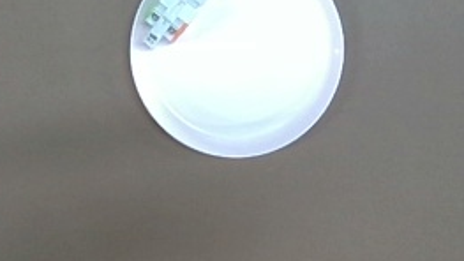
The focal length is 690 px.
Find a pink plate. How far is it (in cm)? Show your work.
Location: (253, 85)
Opposite edges: (129, 50), (344, 50)
Size in the image = 344 - 129 = 215 px
Actual size ≈ 18.6 cm
Depth = focal length * actual size / size in the image = 690 * 18.6 / 215 = 59.7 cm
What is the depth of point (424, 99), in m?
0.606
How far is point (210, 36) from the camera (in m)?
0.599
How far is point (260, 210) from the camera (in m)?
0.630
